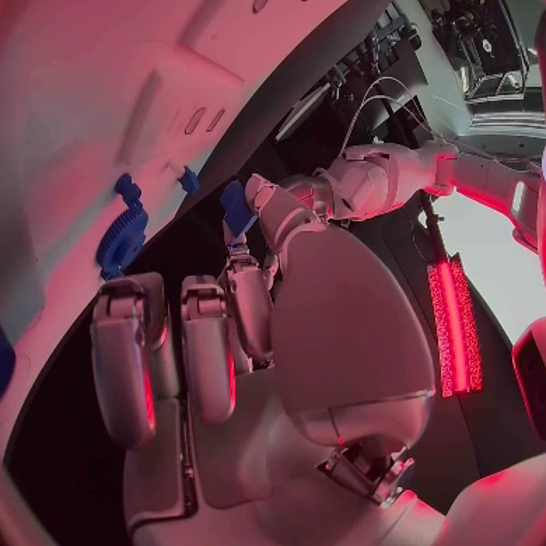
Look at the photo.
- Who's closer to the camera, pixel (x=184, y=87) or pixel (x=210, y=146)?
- pixel (x=184, y=87)
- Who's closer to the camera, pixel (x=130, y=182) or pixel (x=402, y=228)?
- pixel (x=130, y=182)
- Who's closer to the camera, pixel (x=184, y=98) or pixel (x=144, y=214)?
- pixel (x=184, y=98)
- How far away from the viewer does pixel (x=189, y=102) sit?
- approx. 10.1 centimeters
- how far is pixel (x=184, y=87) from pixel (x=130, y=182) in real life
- approx. 6.7 centimeters
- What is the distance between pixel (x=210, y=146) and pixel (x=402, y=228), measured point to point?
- approx. 247.9 centimeters
